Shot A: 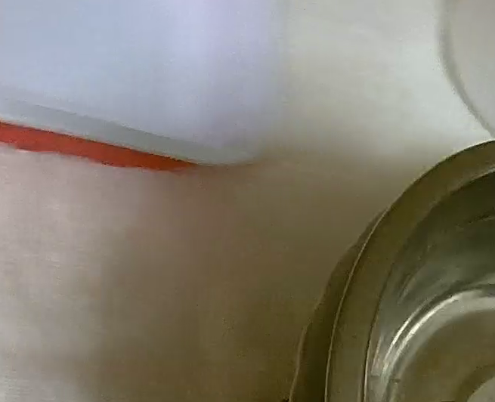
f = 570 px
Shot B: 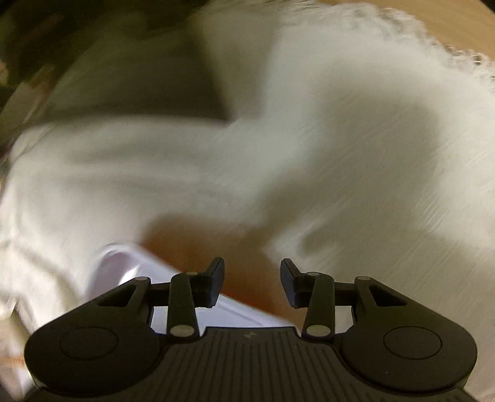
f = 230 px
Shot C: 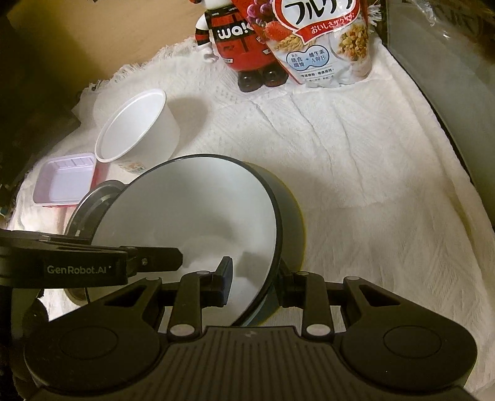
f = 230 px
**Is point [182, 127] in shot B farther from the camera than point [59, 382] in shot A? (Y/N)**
Y

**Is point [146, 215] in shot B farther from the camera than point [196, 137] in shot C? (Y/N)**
N

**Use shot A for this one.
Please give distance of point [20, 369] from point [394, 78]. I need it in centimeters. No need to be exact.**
19

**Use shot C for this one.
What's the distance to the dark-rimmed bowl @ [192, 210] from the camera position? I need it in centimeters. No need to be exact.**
17

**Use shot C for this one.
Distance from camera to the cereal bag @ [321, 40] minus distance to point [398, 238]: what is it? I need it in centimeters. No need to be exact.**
5

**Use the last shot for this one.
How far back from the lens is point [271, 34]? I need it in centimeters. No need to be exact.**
24

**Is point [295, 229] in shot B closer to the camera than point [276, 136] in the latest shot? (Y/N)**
Y

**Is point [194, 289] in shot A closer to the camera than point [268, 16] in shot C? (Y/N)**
Y

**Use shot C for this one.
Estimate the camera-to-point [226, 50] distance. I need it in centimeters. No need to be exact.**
28

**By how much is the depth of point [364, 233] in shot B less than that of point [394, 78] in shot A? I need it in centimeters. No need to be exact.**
6

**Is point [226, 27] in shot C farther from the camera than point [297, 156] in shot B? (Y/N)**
Y

